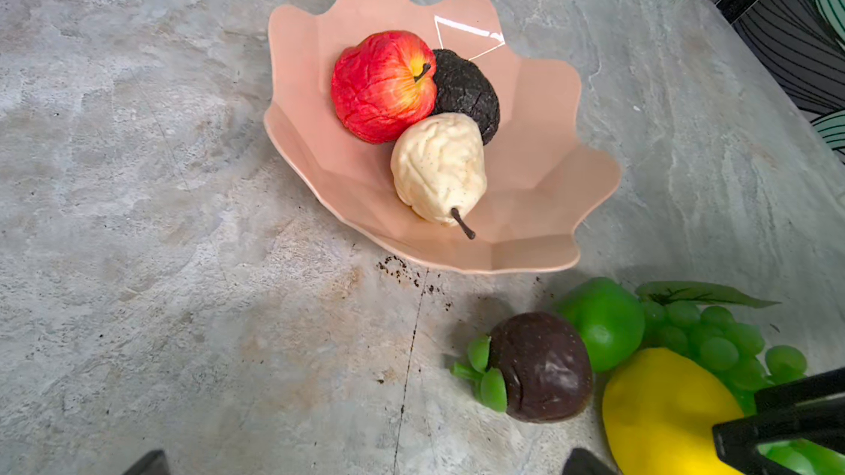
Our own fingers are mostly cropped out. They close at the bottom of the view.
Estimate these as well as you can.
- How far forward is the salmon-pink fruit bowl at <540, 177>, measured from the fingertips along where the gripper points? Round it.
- 9 inches.
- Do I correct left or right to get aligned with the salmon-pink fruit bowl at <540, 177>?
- Right.
